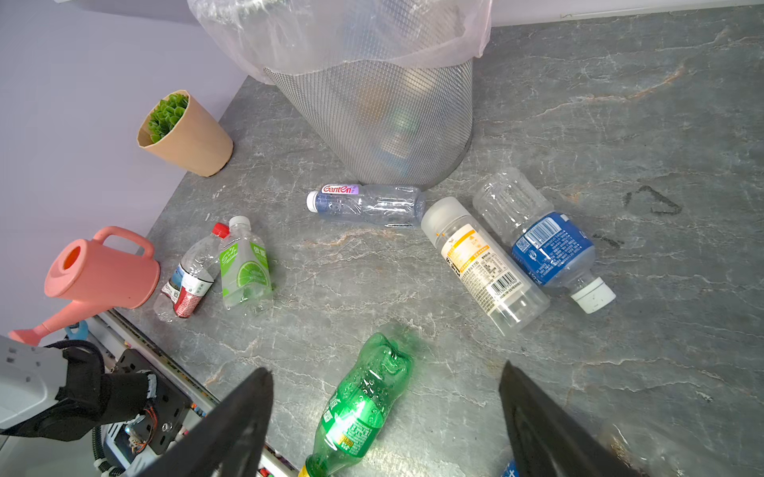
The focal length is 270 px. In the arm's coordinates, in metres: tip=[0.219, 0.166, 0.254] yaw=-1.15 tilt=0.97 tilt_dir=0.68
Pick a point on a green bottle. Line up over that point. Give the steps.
Green bottle: pixel (359, 406)
Where the gripper would land: (458, 373)
Error right in the picture ≈ -0.095 m
Error up in the picture ≈ -0.028 m
Picture right, in the arm's axes = (cos(yaw), sin(yaw)) = (cos(-1.15), sin(-1.15)) = (0.408, -0.913)
Picture up, in the arm's axes = (-sin(yaw), cos(yaw)) = (0.913, 0.408)
Move = error right * picture right + error up * picture up = -0.095 * (0.408, -0.913) + (-0.028) * (0.913, 0.408) = (-0.064, 0.075) m
Target = tip + move = (0.219, 0.166) + (-0.064, 0.075) = (0.155, 0.241) m
Distance to move = sqrt((-0.064)^2 + 0.075^2) = 0.099 m
Lined up already (within 0.02 m)? 0.099 >= 0.02, so no
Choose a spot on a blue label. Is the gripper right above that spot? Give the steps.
Blue label: pixel (553, 242)
Where the gripper would land: (458, 373)
Error right in the picture ≈ 0.110 m
Error up in the picture ≈ 0.107 m
Picture right, in the arm's axes = (cos(yaw), sin(yaw)) = (cos(-1.15), sin(-1.15)) = (0.408, -0.913)
Picture up, in the arm's axes = (-sin(yaw), cos(yaw)) = (0.913, 0.408)
Move = error right * picture right + error up * picture up = 0.110 * (0.408, -0.913) + 0.107 * (0.913, 0.408) = (0.143, -0.057) m
Target = tip + move = (0.219, 0.166) + (0.143, -0.057) = (0.362, 0.109) m
Distance to move = sqrt(0.143^2 + (-0.057)^2) = 0.154 m
Lined up (within 0.02 m)? 0.154 >= 0.02, so no
